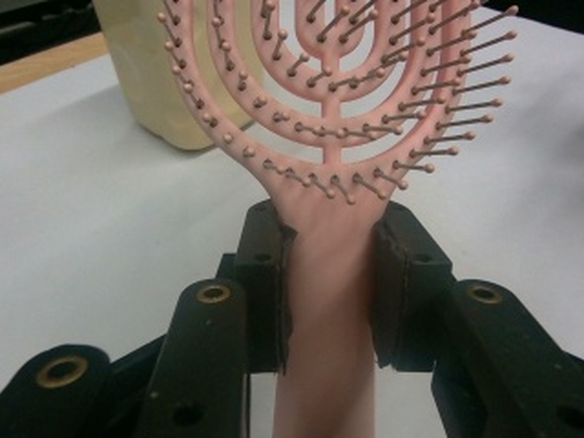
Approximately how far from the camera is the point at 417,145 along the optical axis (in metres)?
0.09

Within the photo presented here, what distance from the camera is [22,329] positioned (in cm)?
19.3

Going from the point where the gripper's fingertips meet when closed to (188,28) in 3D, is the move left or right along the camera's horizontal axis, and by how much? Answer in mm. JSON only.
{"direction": "left", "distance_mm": 29}

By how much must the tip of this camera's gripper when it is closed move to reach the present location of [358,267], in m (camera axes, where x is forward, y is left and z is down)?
(-0.024, -0.006, 0.003)

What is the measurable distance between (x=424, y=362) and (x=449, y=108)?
0.05 m

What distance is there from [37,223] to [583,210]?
341mm

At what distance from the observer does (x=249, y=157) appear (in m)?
0.09

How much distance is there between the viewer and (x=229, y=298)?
2.74 inches

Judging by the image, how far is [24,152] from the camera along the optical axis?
281 mm

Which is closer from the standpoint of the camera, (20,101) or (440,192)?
(440,192)

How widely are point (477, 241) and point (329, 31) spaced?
7.50 inches

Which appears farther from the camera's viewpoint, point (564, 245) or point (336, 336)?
point (564, 245)

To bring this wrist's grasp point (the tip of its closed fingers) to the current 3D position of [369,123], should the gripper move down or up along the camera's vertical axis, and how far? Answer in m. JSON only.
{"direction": "up", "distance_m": 0.028}

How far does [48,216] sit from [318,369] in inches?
8.80

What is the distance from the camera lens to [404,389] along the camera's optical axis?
0.581ft

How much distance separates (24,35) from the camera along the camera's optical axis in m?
1.75

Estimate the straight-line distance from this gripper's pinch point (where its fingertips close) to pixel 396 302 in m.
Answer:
0.04

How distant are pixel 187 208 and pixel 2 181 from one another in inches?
5.11

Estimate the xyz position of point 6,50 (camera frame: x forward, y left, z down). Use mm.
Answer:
(1662, 1215, -718)

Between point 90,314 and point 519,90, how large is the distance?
1.218 ft

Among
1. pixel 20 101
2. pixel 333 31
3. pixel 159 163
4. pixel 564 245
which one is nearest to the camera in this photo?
pixel 333 31

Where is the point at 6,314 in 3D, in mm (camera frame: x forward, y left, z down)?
(197, 144, 49)

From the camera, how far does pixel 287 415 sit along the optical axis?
0.09 m

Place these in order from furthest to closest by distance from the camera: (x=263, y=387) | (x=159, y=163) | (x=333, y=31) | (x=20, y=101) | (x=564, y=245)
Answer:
(x=20, y=101)
(x=159, y=163)
(x=564, y=245)
(x=263, y=387)
(x=333, y=31)

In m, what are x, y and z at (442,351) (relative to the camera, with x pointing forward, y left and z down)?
(0.071, -0.027, 0.024)

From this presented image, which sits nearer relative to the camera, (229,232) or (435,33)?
(435,33)

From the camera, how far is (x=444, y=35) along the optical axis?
0.272 feet
